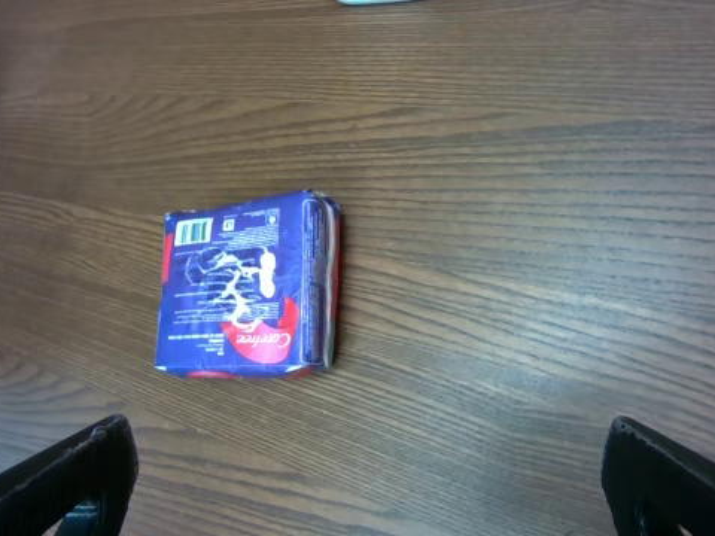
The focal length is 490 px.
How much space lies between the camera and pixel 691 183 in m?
0.288

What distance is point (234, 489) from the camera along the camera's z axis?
362 mm

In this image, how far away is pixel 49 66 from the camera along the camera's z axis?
1.847ft

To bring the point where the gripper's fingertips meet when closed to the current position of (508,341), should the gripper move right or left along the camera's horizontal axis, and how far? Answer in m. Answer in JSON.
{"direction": "right", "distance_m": 0.096}

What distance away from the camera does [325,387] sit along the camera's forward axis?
13.82 inches

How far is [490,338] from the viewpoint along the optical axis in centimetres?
31.4

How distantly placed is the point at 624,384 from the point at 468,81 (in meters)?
0.235

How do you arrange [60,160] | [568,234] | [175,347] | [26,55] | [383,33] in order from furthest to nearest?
[26,55] → [60,160] → [383,33] → [175,347] → [568,234]

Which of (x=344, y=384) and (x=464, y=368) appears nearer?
(x=464, y=368)

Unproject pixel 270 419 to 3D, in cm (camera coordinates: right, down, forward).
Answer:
(-6.5, 11.3, 36.3)

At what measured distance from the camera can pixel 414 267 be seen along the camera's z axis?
0.344 m

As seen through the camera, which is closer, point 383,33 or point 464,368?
point 464,368

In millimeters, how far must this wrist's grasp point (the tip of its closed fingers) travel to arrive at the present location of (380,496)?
254

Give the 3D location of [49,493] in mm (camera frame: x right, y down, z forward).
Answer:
(-45, 33, 71)

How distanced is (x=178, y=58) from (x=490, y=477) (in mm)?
467

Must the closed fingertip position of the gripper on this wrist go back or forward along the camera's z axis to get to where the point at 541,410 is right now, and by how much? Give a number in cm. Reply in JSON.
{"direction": "forward", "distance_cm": 19.9}

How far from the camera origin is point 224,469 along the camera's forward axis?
0.369 metres

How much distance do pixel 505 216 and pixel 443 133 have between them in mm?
81

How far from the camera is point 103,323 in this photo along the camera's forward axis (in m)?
0.447

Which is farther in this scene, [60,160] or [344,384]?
[60,160]

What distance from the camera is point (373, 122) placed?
382 mm

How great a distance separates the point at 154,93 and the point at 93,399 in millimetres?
300

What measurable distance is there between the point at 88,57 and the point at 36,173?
0.141 m

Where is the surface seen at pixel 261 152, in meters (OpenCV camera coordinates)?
(-0.082, -0.100, 0.418)

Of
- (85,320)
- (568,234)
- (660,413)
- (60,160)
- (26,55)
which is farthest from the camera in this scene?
(26,55)

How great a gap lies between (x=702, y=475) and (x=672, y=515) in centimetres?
1.2

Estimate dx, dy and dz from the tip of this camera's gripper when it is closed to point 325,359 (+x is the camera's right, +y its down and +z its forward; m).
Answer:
(-0.023, 0.027, 0.228)
